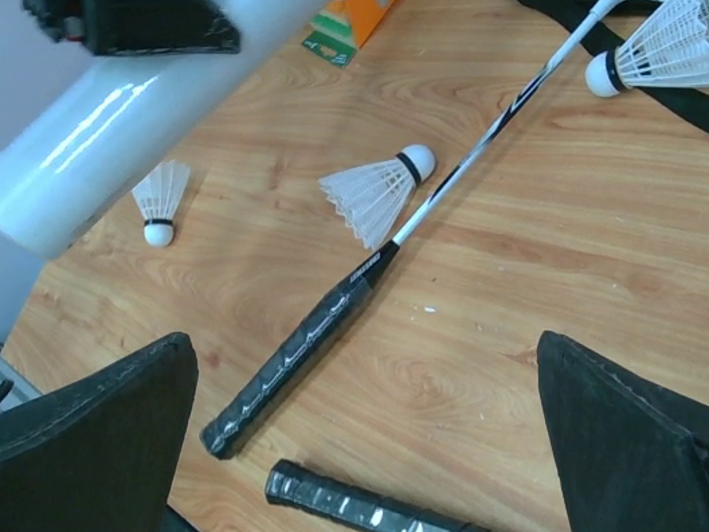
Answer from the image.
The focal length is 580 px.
1. Going straight to the racket handle at 224,434 from the feathery white shuttlecock at 367,190, does the wrist move toward the image's left or right side?
Left.
2. Suppose the feathery white shuttlecock at 367,190 gets towed away from the long white tube at 129,109. Which side of the feathery white shuttlecock at 367,190 is at the back, right or left?
Left.
